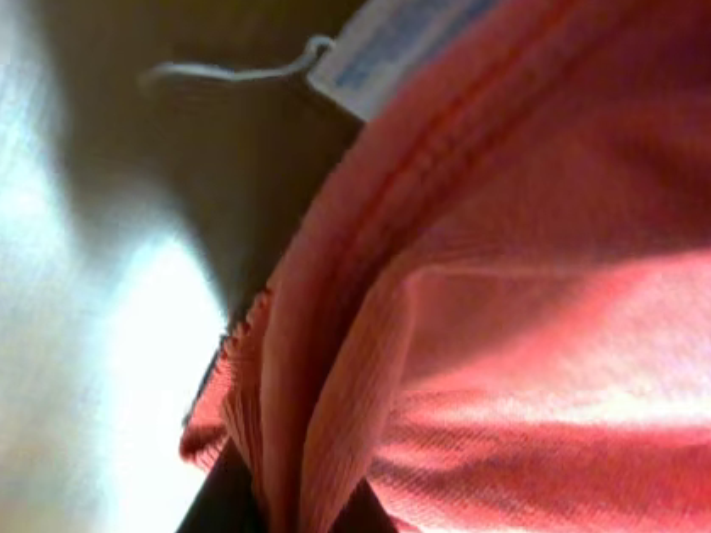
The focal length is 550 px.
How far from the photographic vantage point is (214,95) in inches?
2.55

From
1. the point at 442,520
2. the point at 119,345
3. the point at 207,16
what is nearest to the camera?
the point at 207,16

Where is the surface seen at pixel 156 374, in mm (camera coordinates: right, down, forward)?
(-34, 18, 90)

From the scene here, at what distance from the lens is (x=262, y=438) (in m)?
0.082

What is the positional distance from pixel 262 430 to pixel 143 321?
0.98 inches

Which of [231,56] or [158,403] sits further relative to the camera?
[158,403]

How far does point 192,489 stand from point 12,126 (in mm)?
80

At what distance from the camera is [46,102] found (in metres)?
0.061

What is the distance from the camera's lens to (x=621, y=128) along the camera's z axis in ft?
0.300

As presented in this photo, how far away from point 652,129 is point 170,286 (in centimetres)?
7.8

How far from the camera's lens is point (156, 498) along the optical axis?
0.366 ft

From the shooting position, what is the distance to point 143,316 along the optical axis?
0.082 meters

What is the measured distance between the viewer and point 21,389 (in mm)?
88

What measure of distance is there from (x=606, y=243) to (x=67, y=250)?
86mm

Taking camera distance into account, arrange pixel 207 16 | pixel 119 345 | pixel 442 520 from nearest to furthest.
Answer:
1. pixel 207 16
2. pixel 119 345
3. pixel 442 520

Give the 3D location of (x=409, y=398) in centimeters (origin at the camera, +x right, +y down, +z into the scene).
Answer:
(1.0, 2.5, 10.5)

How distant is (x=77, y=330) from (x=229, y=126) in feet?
0.137

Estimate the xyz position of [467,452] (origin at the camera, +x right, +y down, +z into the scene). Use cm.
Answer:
(2.2, 3.8, 11.7)

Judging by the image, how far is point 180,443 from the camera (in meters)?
0.102

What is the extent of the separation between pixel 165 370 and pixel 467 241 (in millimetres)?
55

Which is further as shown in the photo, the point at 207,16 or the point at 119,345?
the point at 119,345

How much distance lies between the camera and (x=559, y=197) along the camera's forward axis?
95mm

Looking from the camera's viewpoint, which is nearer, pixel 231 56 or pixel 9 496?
pixel 231 56
